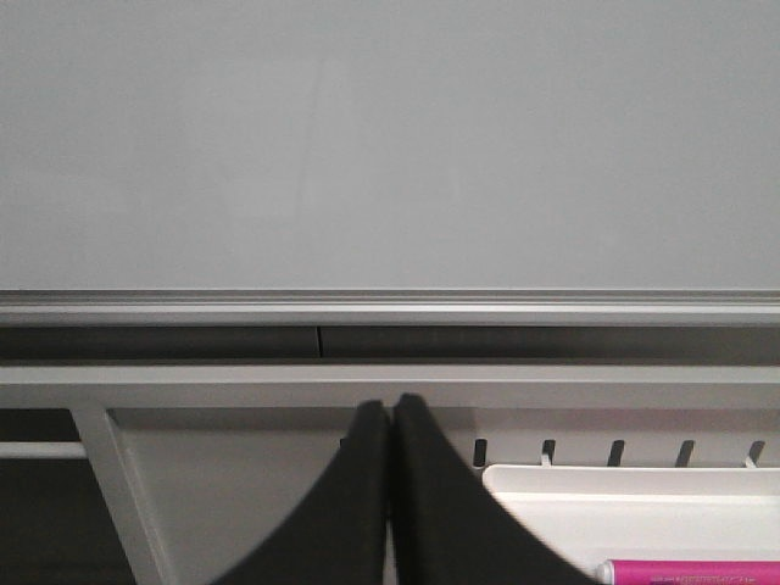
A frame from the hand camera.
how far do I still have to push forward to be even with the whiteboard located at (390, 135)
In cm, please.

Approximately 16.7 centimetres.

Specify the displacement of the fingertips to the white tray located at (536, 482), resolved along the gripper's left-right, up-down and forward-back axes. In cm, please.

The fingertips need to go 8.8 centimetres to the right, 17.1 centimetres down and 19.7 centimetres forward.

pointing line of jaws within 2 centimetres of the whiteboard located at (390, 135)

No

